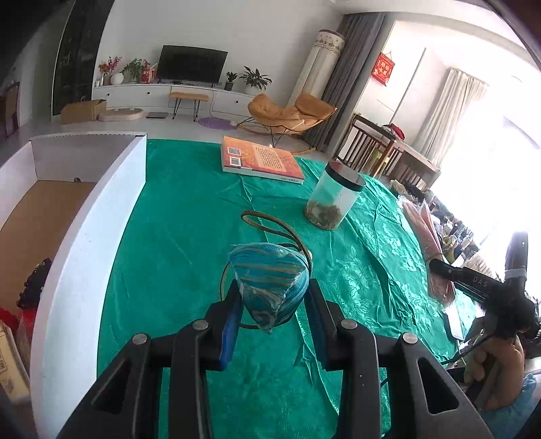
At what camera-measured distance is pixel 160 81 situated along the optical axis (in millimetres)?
1821

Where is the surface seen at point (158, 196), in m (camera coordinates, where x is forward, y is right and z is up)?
(0.321, -0.201, 0.062)

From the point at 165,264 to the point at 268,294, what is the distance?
0.202 m

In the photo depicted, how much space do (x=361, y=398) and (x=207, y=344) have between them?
0.057 metres

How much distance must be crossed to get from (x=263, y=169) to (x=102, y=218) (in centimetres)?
36.8

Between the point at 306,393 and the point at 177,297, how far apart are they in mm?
186

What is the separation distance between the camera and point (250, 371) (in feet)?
0.600

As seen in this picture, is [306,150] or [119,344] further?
[306,150]

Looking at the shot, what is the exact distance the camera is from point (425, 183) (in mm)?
2517

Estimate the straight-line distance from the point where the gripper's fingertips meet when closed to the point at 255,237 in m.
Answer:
0.204

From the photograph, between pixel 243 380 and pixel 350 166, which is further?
pixel 350 166

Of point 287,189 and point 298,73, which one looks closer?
point 287,189

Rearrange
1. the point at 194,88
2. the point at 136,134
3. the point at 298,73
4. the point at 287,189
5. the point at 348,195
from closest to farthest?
1. the point at 136,134
2. the point at 348,195
3. the point at 287,189
4. the point at 194,88
5. the point at 298,73

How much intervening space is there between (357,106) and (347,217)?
2322 millimetres

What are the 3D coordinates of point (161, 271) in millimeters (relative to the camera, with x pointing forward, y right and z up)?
(231, -141, -49)

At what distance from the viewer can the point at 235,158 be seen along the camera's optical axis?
459 millimetres

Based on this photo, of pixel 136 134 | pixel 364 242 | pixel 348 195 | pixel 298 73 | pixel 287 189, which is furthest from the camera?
pixel 298 73

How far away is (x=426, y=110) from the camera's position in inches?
87.20

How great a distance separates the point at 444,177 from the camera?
7.287 feet

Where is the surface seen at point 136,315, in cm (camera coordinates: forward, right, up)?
(17.9, -15.1, -9.2)

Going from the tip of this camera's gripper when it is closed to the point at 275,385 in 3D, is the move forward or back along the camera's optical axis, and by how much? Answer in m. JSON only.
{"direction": "forward", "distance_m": 0.047}

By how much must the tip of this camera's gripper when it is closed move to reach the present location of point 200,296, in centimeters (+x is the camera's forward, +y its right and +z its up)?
(9.8, -8.7, -4.2)

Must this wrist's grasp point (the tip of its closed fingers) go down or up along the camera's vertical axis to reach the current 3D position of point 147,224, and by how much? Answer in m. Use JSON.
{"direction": "up", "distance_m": 0.046}

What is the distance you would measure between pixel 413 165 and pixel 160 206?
348.8cm

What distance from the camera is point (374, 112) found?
216.8 centimetres

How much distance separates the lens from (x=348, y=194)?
360mm

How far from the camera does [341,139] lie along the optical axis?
2357mm
